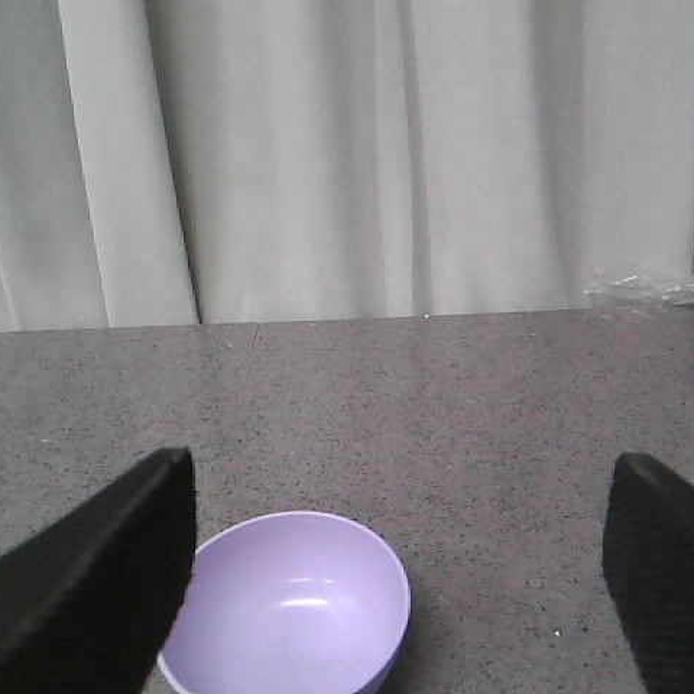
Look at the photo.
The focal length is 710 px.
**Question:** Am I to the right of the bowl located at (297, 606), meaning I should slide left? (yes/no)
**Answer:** yes

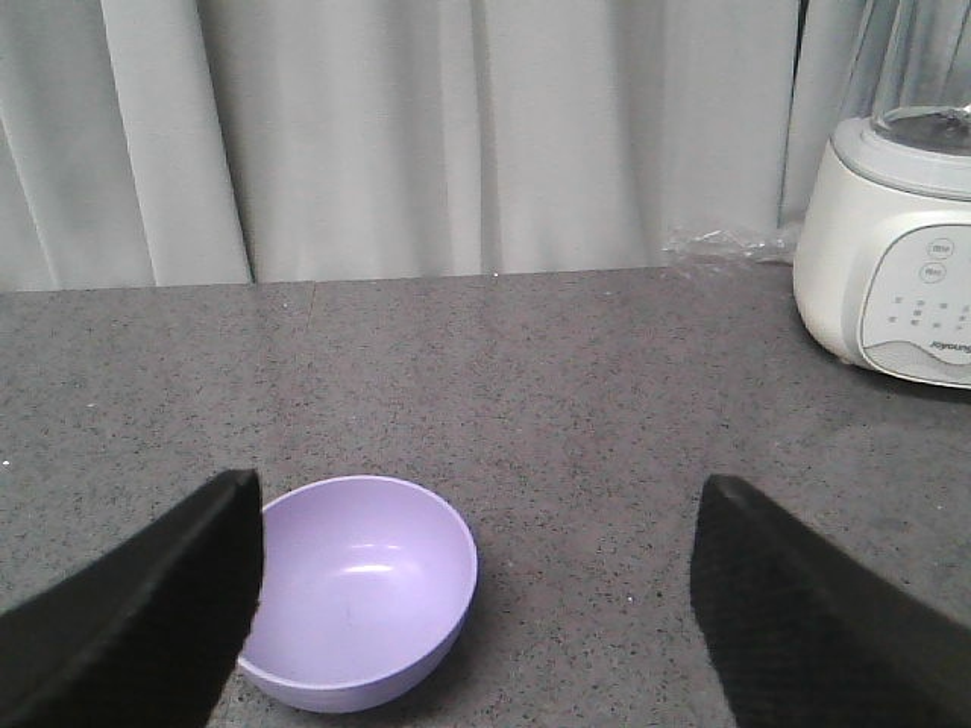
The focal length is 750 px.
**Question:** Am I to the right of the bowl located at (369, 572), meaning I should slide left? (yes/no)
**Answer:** yes

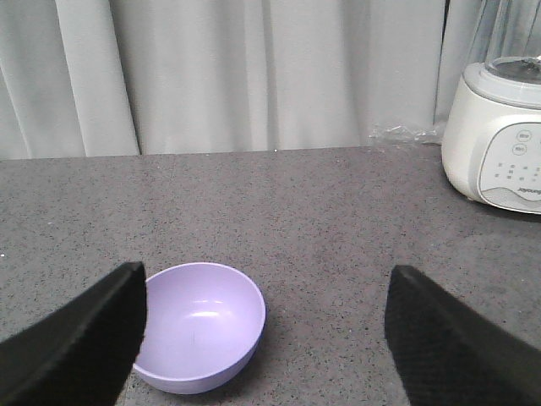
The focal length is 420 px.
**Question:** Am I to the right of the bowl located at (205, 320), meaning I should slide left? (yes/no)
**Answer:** yes

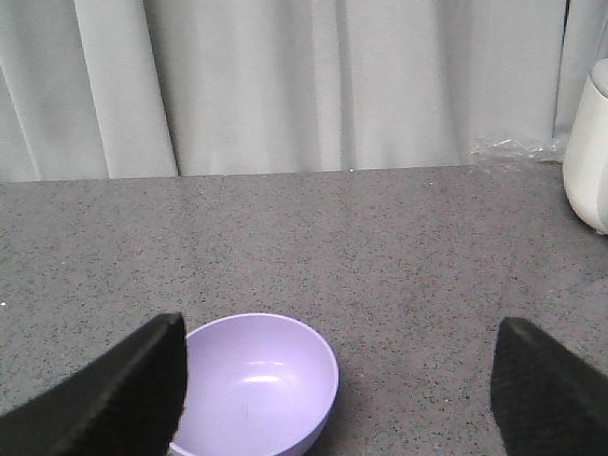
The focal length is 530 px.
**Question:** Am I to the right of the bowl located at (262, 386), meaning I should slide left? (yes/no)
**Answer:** yes

